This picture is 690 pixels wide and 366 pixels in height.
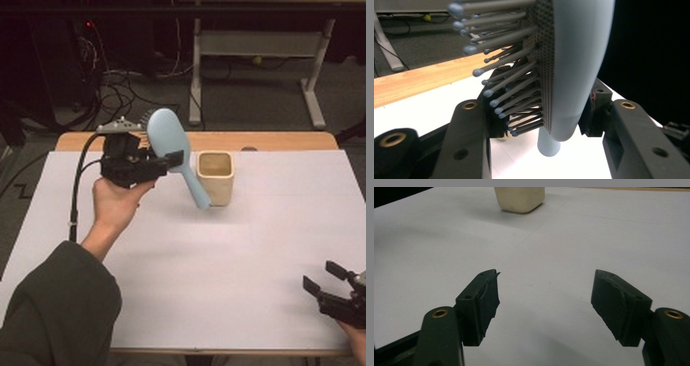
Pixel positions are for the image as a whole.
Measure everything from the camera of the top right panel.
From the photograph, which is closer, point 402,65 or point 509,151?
point 509,151

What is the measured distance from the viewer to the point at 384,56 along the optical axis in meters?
1.172

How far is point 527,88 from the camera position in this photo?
0.078m

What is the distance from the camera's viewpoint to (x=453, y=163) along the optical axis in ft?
0.160

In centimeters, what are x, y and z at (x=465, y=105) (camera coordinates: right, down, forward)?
(-3.2, 0.8, 8.0)

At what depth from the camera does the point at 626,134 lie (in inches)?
2.45

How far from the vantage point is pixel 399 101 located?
303 mm

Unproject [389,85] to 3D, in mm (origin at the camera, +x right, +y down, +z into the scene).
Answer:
(-301, -8, 338)

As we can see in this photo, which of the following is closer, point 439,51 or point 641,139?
point 641,139

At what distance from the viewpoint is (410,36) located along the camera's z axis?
1419 mm

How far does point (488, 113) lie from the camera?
85mm

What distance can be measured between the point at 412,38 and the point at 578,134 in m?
1.661

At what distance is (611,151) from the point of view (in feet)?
0.247

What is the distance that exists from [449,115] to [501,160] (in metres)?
0.135

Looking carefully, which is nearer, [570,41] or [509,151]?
[570,41]

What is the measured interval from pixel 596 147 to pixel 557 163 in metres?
0.109

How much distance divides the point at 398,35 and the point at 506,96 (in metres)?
1.807

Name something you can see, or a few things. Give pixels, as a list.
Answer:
- bristles [500,79]
